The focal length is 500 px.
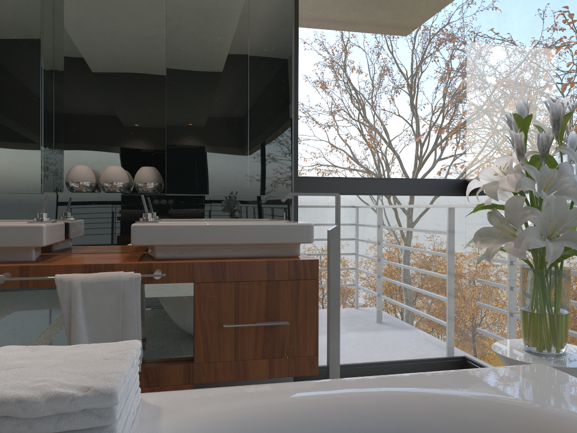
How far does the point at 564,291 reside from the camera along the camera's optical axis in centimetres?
147

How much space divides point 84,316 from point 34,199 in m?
0.77

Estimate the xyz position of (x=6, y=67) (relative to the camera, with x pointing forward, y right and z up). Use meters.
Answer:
(2.22, -1.25, 0.64)

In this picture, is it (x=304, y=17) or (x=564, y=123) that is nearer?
(x=564, y=123)

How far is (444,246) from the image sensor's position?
17.1ft

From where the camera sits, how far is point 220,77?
7.95 ft

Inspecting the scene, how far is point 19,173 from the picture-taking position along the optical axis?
223 centimetres

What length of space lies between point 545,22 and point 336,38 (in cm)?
194

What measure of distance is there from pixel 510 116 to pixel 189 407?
1283 millimetres

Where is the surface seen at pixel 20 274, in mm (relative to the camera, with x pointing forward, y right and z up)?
(1825, -979, -229)

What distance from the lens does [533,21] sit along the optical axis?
14.5ft

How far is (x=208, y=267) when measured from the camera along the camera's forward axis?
1974mm

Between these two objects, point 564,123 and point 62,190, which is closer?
point 564,123

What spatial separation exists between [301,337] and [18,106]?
1606mm

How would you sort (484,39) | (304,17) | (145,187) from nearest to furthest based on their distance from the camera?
(145,187), (484,39), (304,17)

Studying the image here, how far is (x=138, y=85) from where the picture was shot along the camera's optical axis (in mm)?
2567

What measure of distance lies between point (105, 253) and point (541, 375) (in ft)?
5.95

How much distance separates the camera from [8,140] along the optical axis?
2.22 metres

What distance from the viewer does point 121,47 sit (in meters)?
2.55

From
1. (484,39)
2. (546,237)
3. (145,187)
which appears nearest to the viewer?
(546,237)

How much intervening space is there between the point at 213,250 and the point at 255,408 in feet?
3.59

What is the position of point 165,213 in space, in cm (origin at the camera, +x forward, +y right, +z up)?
(239, -59, -1)

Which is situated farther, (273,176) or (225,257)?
(273,176)
